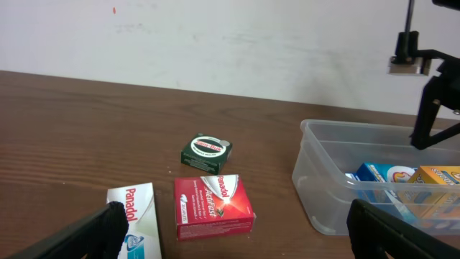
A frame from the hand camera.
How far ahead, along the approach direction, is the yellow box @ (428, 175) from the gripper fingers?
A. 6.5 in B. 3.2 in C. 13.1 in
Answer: A.
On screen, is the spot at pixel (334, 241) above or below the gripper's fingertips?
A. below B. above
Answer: A.
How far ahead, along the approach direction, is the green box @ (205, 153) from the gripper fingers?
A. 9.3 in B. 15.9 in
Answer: A.
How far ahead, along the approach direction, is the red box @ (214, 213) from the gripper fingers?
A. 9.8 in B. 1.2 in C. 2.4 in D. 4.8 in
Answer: D.
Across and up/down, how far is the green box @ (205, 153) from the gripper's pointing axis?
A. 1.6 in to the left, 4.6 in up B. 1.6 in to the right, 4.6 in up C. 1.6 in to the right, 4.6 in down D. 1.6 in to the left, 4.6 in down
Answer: D.
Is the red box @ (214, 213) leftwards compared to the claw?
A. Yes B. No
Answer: A.
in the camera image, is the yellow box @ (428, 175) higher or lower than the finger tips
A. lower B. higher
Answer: B.
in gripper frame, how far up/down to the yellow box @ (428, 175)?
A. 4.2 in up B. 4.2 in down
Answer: B.
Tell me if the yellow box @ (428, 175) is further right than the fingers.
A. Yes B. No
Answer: A.
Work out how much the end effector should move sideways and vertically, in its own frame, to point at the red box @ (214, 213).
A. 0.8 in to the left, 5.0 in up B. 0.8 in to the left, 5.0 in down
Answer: B.
